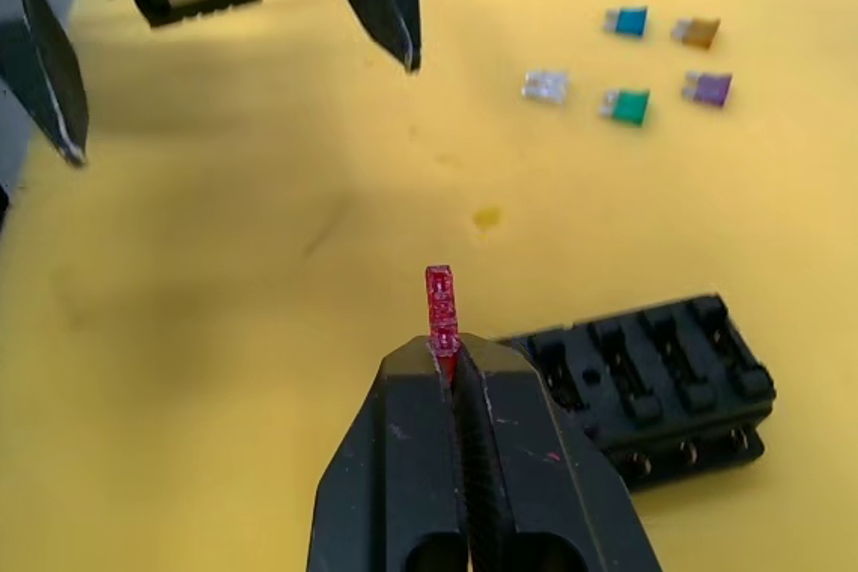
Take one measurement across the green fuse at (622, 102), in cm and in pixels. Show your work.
Real span ≈ 1.8 cm
Endpoints: (604, 98), (646, 109)
Span in pixels = √((646 − 604)² + (109 − 98)²) = 43 px
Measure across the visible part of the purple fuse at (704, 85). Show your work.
Real span ≈ 1.6 cm
Endpoints: (687, 81), (727, 91)
Span in pixels = √((727 − 687)² + (91 − 81)²) = 41 px
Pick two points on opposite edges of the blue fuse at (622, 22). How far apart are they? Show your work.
Real span ≈ 1.7 cm
Endpoints: (605, 22), (645, 22)
Span in pixels = 645 − 605 = 40 px
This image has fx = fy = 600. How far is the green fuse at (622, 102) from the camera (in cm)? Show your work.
Depth = focal length × real span ÷ span in pixels = 600 × 1.8 ÷ 43 = 25.1 cm
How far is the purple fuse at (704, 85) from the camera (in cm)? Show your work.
Depth = focal length × real span ÷ span in pixels = 600 × 1.6 ÷ 41 = 23.4 cm
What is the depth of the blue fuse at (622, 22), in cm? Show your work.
Depth = focal length × real span ÷ span in pixels = 600 × 1.7 ÷ 40 = 25.5 cm
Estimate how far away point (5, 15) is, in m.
0.128
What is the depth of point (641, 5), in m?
0.275
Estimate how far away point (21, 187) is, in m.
0.233
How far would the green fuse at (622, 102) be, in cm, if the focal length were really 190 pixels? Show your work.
Depth = focal length × real span ÷ span in pixels = 190 × 1.8 ÷ 43 = 8.0 cm
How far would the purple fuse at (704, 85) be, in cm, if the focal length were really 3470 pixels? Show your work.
Depth = focal length × real span ÷ span in pixels = 3470 × 1.6 ÷ 41 = 135.4 cm
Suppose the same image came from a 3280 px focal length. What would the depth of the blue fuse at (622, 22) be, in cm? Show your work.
Depth = focal length × real span ÷ span in pixels = 3280 × 1.7 ÷ 40 = 139.4 cm
